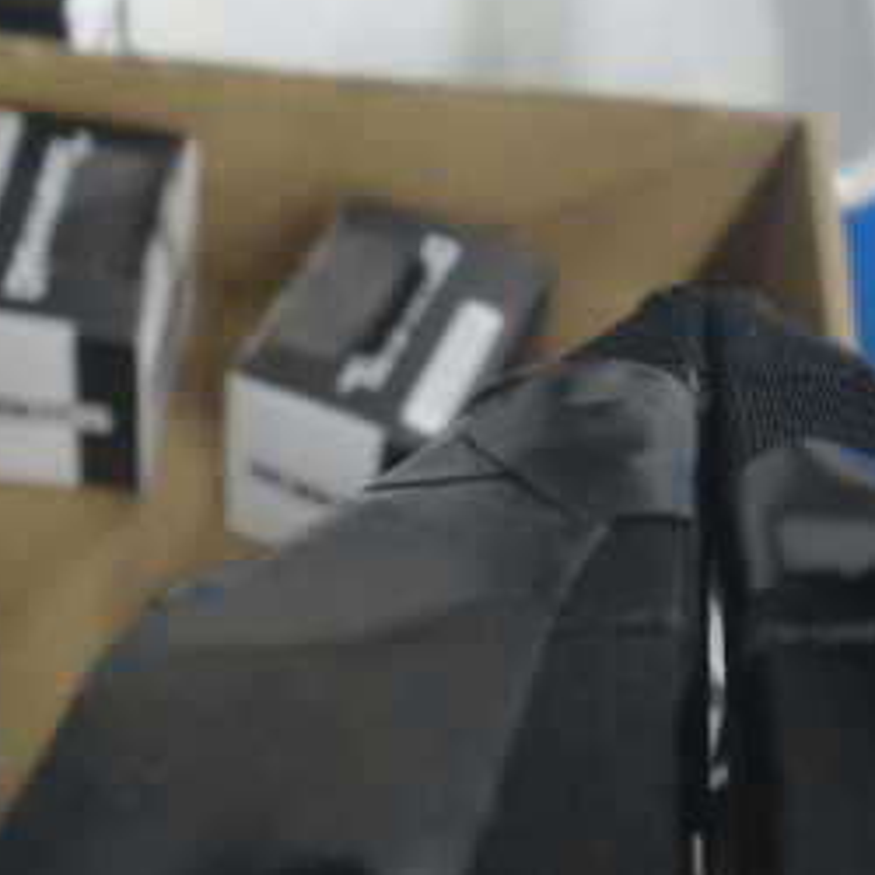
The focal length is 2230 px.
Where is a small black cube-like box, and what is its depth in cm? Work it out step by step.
Position in the image: (50, 253)
Endpoints: (19, 478), (67, 117)
Span in pixels = sqrt((67 - 19)^2 + (478 - 117)^2) = 364 px
Real span ≈ 7.5 cm
Depth = focal length * real span / span in pixels = 2230 * 7.5 / 364 = 45.9 cm
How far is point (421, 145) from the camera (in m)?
0.477
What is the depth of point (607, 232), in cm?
49.9
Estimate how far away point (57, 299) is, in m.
0.432
